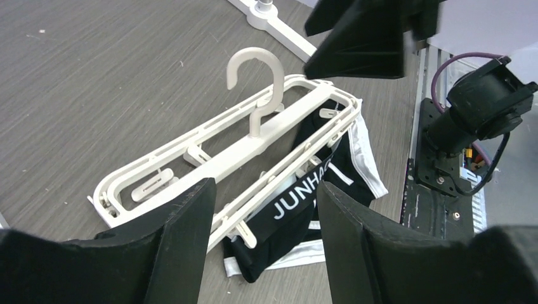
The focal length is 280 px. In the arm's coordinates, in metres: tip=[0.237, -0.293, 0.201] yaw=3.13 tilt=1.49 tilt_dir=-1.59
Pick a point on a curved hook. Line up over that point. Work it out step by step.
Curved hook: pixel (251, 53)
Spot straight below the gripper: (236, 260)
Error right in the picture ~ -0.010 m, ignoring height (the point only appears right of the landing spot because of the viewpoint)
Error up in the picture ~ 0.162 m
Picture right, in the arm's axes = (cos(yaw), sin(yaw)) = (cos(3.13), sin(3.13)) = (-1.000, 0.012)
Picture up, in the arm's axes = (-sin(yaw), cos(yaw)) = (-0.012, -1.000)
Move = error right * picture right + error up * picture up = -0.010 * (-1.000, 0.012) + 0.162 * (-0.012, -1.000) = (0.008, -0.162) m
Goal = tip + move = (0.237, -0.293) + (0.008, -0.162) = (0.245, -0.455) m
Distance to move = sqrt(0.008**2 + (-0.162)**2) = 0.162 m
Lined up before the move (within 0.02 m)? 0.162 >= 0.02, so no
